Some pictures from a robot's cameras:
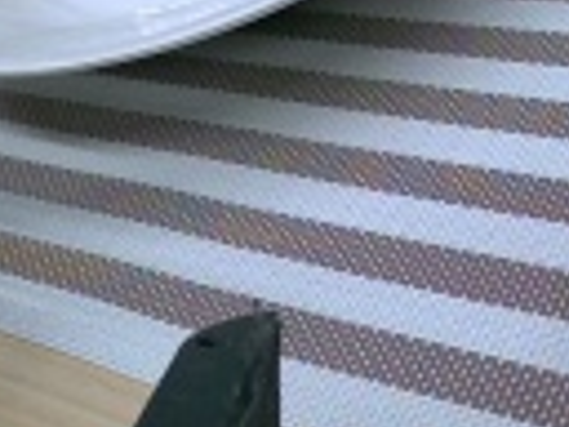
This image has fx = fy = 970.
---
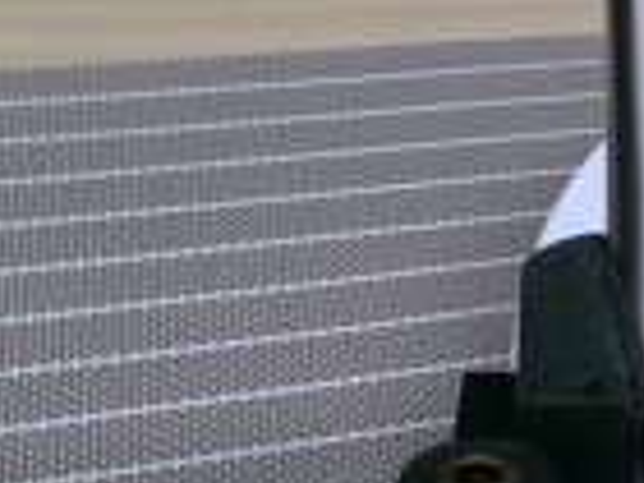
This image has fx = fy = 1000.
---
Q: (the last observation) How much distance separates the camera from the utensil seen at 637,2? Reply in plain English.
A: Looks like 10.8 centimeters.
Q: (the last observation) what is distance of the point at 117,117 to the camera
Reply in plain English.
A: The camera is 26.1 centimeters from the point at 117,117.
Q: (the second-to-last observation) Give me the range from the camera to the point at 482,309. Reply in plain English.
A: Close to 18.4 centimeters.
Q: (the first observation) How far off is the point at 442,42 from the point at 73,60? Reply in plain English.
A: They're about 8.8 centimeters apart.
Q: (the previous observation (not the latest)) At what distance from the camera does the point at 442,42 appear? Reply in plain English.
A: 24.4 centimeters or so.
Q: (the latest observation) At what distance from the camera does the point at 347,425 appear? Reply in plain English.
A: 20.6 centimeters.
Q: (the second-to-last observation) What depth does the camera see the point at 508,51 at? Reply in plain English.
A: 23.3 centimeters.
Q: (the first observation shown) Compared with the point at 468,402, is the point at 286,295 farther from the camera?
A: Yep
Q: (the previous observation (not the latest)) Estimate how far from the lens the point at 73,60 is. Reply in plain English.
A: Approximately 22.4 centimeters.
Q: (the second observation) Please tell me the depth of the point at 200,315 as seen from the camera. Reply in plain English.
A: Approximately 22.5 centimeters.
